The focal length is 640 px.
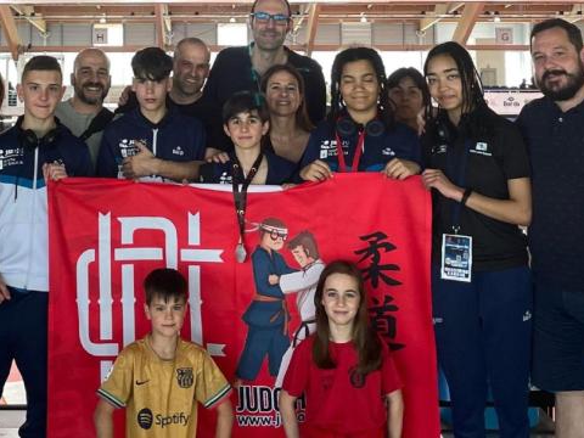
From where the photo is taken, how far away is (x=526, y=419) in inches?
107

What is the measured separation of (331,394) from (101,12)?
19.9 m

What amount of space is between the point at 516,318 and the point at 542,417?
1860mm

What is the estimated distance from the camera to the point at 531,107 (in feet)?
9.30

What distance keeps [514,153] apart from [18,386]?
4.19 m

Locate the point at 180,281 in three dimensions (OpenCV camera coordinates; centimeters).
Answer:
(-47, 26, 270)

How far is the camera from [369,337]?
8.69 feet

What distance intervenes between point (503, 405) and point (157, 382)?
1449mm

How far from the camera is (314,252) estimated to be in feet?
9.72

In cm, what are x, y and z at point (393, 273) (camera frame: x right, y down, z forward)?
(46, 25, 291)

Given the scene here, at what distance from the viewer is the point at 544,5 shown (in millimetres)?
19952

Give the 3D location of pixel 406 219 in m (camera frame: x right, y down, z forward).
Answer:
(0.52, 0.00, 2.90)

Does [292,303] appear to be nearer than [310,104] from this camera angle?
Yes

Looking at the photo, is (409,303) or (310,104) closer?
(409,303)

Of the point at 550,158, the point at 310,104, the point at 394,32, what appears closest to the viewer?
the point at 550,158

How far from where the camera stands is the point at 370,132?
2884mm

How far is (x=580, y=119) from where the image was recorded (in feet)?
8.58

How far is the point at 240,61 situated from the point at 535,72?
176 centimetres

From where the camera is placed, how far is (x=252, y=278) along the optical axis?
2966mm

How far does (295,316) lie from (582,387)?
126 centimetres

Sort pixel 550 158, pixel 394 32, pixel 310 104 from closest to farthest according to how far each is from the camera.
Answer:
pixel 550 158 → pixel 310 104 → pixel 394 32

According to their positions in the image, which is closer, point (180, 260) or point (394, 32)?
point (180, 260)

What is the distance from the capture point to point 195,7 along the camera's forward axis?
19.6 m
